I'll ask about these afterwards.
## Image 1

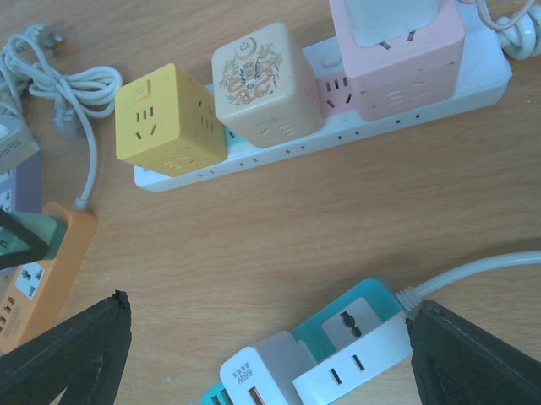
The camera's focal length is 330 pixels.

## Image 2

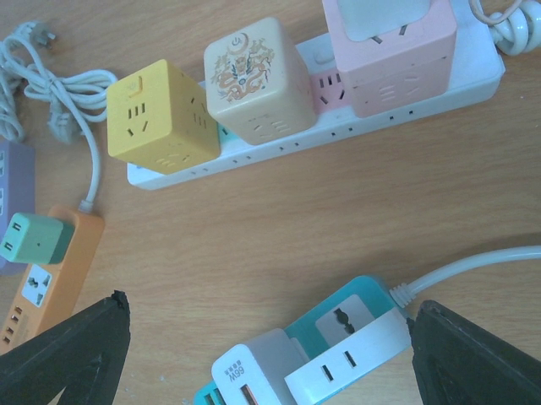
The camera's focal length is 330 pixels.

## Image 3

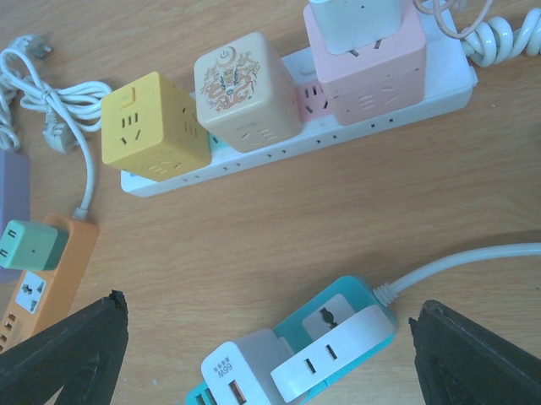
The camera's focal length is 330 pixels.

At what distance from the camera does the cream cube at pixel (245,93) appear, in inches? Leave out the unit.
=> 8.1
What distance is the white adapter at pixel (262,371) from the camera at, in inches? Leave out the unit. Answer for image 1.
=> 6.7
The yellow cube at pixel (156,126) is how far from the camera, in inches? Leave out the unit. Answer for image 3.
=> 9.0
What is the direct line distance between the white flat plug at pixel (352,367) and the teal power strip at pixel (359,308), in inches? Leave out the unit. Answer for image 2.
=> 2.4
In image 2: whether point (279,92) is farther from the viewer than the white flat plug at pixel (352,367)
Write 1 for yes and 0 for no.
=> 1
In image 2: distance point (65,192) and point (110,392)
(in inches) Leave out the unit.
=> 14.2
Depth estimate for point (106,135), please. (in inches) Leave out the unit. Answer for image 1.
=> 15.0
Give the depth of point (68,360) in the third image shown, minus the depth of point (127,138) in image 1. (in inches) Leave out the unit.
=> -6.6
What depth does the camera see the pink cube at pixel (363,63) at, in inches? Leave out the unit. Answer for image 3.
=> 7.1
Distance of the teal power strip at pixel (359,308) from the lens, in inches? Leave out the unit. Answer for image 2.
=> 8.0
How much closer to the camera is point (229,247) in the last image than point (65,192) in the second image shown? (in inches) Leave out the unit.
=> 3.7
